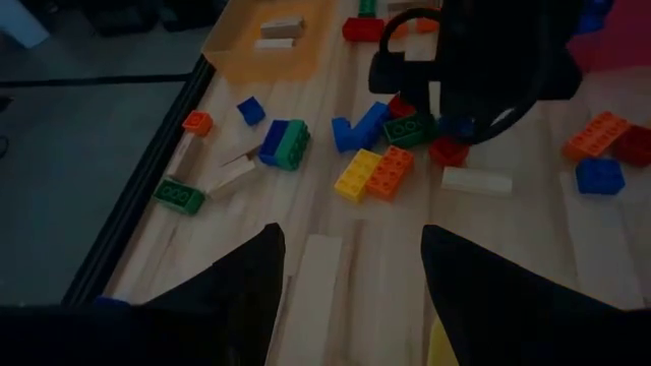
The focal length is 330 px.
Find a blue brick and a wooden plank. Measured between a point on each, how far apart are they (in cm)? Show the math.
Blue brick: at (600, 177), depth ~ 33.4 cm
Wooden plank: at (308, 316), depth ~ 34.2 cm
Offset across the image ~ 33.3 cm
Depth offset = 34.2 - 33.4 = 0.8 cm
Distance = sqrt(offset across the image**2 + depth offset**2) = sqrt(33.3**2 + 0.8**2) = 33.3 cm
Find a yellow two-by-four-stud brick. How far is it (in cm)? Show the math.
Location: (351, 182)
Opposite edges: (345, 197), (368, 152)
Size in the image = sqrt((368 - 345)**2 + (197 - 152)**2) = 51 px
Actual size ~ 6.5 cm
Distance from the camera = focal length * actual size / size in the image = 330 * 6.5 / 51 = 42.1 cm
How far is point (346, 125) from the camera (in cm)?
42.7
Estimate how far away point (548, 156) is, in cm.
37.9
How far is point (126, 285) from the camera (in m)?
0.409
